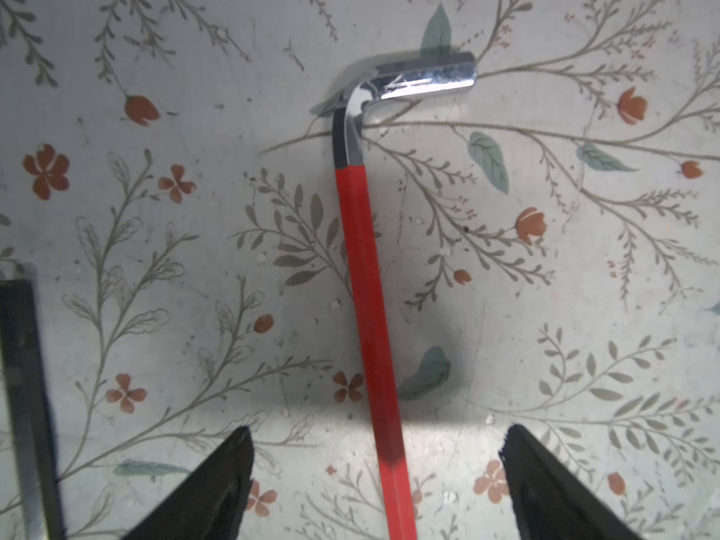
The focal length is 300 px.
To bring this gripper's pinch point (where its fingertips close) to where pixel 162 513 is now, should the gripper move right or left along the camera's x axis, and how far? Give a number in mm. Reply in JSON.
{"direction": "left", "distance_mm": 46}

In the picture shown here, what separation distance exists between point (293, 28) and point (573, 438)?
17.6 cm

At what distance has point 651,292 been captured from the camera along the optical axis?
0.353 ft

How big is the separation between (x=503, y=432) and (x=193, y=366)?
0.396 feet

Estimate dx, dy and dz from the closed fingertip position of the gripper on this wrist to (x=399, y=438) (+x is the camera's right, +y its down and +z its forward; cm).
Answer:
(1.0, 0.7, 1.7)

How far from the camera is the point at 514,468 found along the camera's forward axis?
0.086 meters

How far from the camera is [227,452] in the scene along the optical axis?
83 mm

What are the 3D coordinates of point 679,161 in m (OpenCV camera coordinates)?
(0.117, -0.037, 0.104)

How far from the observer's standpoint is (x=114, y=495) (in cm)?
12.3

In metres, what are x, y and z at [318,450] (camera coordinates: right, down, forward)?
(-0.015, 0.065, 0.118)

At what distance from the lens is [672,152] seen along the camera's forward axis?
0.104 metres

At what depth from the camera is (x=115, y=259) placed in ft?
0.382

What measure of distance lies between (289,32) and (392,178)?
0.059 m

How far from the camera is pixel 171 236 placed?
0.376ft

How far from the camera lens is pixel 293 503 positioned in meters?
0.120

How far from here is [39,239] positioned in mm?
117

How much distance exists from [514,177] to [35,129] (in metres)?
0.171

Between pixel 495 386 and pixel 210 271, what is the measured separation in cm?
11.4

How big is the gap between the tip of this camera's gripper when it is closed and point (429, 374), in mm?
33

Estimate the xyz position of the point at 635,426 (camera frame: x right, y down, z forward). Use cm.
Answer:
(10.8, 5.7, 11.2)

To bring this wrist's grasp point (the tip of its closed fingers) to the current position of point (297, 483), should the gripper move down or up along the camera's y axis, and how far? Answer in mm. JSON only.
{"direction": "down", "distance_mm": 27}

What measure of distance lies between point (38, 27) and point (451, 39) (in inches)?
5.60
